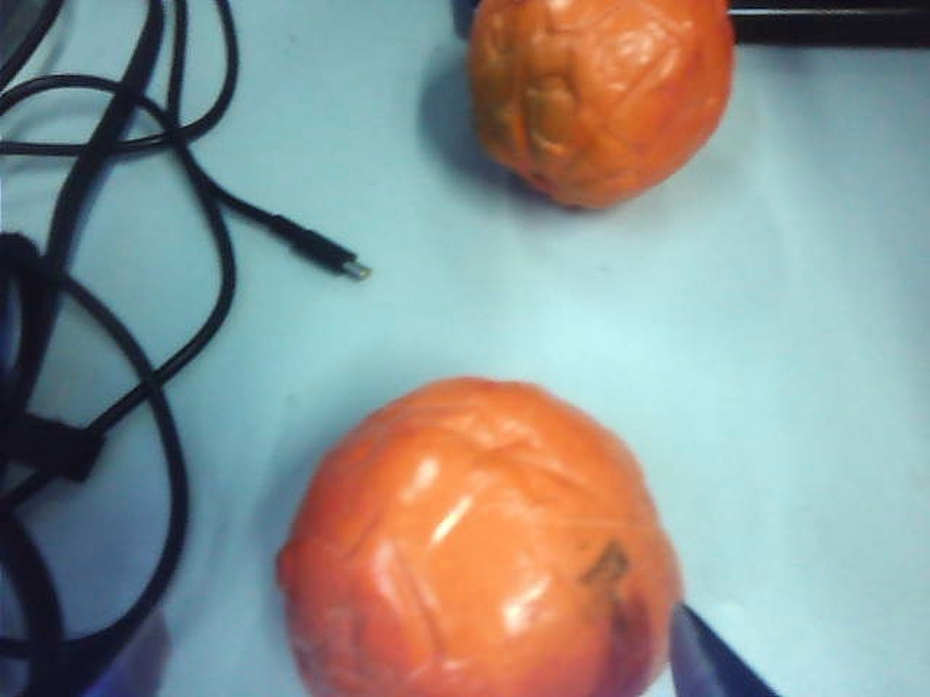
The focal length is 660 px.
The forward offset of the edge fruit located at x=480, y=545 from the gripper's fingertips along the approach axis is 0.4 inches.
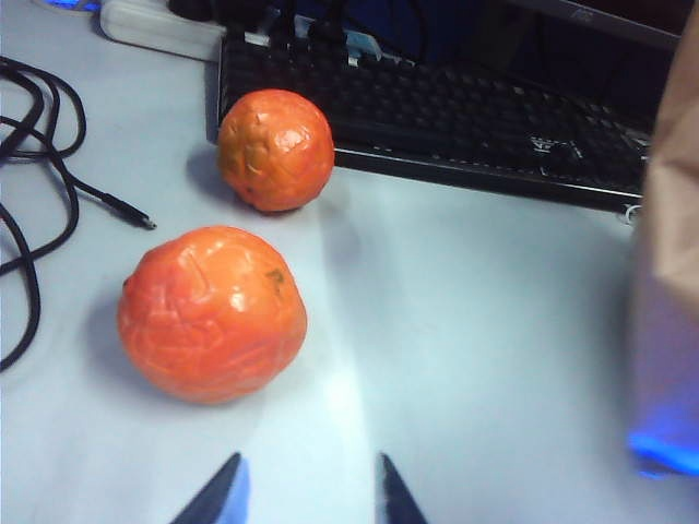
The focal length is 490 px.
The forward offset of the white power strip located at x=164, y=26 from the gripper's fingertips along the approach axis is 16.2 inches.
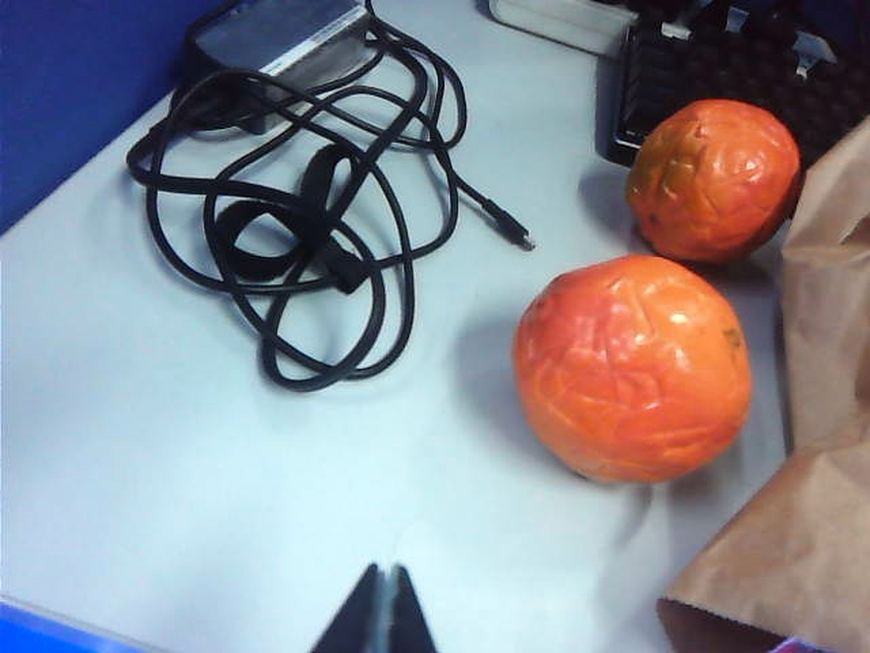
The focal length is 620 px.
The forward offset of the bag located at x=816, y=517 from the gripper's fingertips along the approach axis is 2.2 inches.
